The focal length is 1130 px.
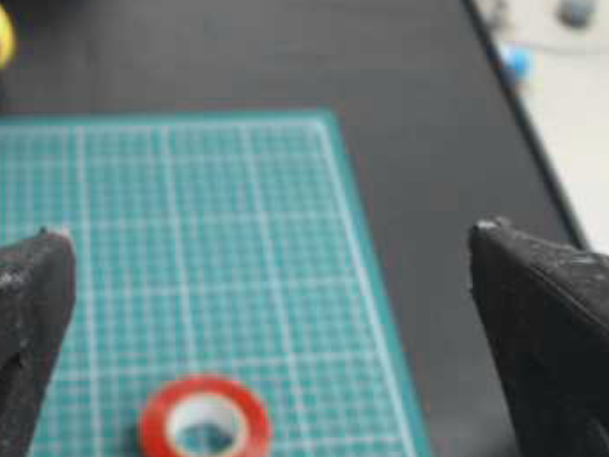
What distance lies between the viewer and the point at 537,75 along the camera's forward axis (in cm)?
194.4

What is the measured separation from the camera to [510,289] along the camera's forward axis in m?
0.143

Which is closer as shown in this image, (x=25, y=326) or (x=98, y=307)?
(x=25, y=326)

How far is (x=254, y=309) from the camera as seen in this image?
59.8cm

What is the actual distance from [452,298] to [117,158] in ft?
0.696

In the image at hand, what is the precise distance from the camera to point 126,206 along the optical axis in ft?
2.097

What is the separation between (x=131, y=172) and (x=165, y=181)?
21mm

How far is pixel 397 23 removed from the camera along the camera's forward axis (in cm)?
79.3

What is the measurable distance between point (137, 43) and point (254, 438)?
323mm

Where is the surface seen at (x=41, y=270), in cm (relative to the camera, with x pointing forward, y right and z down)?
(14.5, -3.4, 0.5)

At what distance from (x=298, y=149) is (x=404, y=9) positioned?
6.93 inches

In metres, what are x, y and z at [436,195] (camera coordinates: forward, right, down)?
(0.678, 0.079, -0.020)

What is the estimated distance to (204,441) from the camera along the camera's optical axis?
538mm

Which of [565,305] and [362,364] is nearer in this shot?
[565,305]

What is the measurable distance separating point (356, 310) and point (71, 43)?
0.276 metres

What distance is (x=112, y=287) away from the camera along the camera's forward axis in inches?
23.50

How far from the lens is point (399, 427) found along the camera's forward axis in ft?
1.831

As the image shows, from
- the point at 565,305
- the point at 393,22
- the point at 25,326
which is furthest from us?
the point at 393,22

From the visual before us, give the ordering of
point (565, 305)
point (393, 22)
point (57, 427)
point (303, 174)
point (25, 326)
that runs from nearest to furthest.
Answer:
point (565, 305)
point (25, 326)
point (57, 427)
point (303, 174)
point (393, 22)

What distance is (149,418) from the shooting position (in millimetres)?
522

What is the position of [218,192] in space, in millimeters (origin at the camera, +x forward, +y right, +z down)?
(656, -50, -21)
